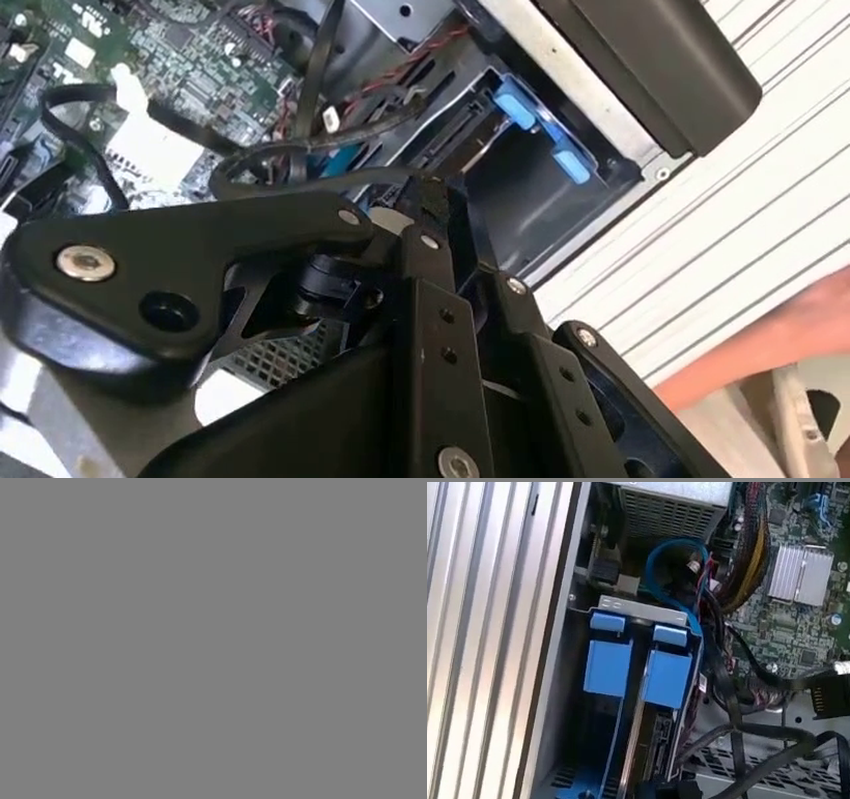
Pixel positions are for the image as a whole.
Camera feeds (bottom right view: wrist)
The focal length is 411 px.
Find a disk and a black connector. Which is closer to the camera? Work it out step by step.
Disk: pixel (668, 672), depth ≈ 20.3 cm
Black connector: pixel (828, 691), depth ≈ 13.7 cm
Compare the depths: 13.7 < 20.3
Answer: black connector
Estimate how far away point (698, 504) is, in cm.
18.9
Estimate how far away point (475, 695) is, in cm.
36.8
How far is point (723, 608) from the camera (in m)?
0.273
